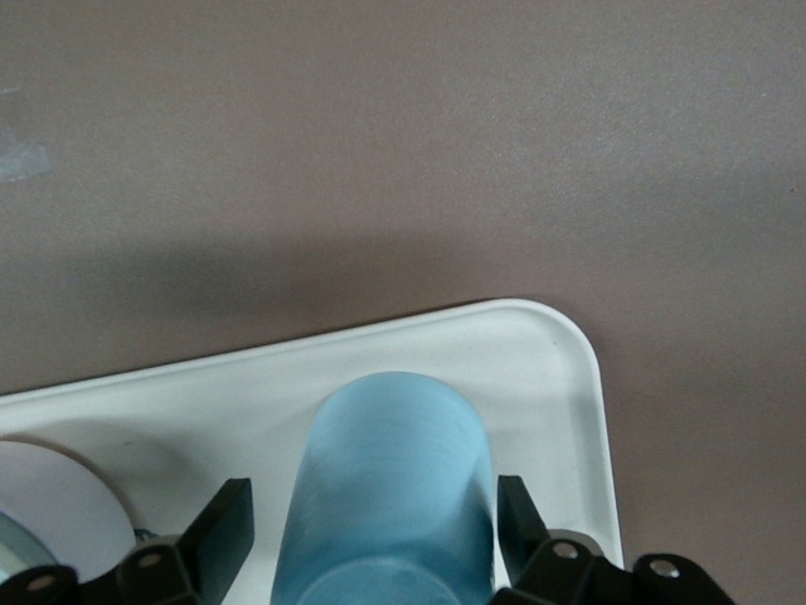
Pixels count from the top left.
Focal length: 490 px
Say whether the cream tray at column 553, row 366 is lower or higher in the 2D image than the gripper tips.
higher
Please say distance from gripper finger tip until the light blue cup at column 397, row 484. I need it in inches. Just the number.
1.8
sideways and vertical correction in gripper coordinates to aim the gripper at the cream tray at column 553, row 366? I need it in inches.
2.6 right, then 1.5 up
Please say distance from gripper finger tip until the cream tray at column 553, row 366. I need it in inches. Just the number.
3.2
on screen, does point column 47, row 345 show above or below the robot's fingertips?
above
